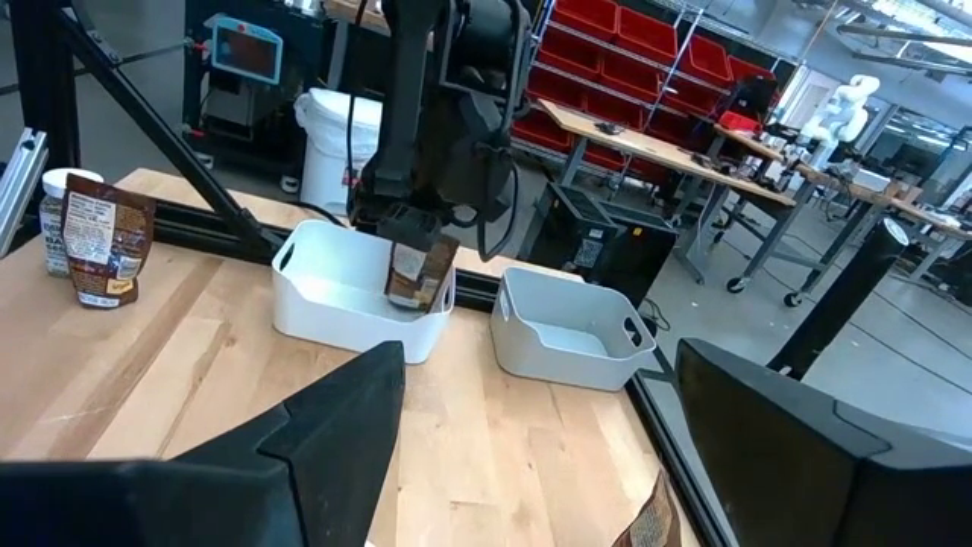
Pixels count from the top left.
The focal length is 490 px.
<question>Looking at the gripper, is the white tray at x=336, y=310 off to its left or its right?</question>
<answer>Going by the photo, left.</answer>
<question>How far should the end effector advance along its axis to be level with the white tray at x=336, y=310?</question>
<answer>The white tray at x=336, y=310 is 35.7 cm ahead.</answer>
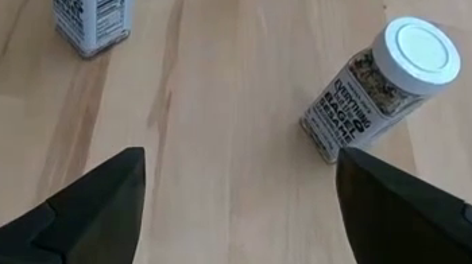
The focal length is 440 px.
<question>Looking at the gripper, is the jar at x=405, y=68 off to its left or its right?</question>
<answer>Going by the photo, right.</answer>
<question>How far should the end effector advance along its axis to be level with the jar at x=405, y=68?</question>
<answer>The jar at x=405, y=68 is 12.0 cm ahead.</answer>
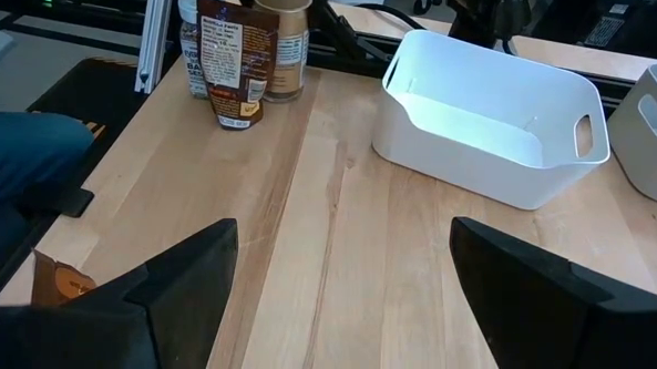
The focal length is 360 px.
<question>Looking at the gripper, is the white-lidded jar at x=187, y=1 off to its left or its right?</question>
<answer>Going by the photo, left.</answer>
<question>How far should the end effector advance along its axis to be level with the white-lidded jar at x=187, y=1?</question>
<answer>The white-lidded jar at x=187, y=1 is 27.0 cm ahead.</answer>
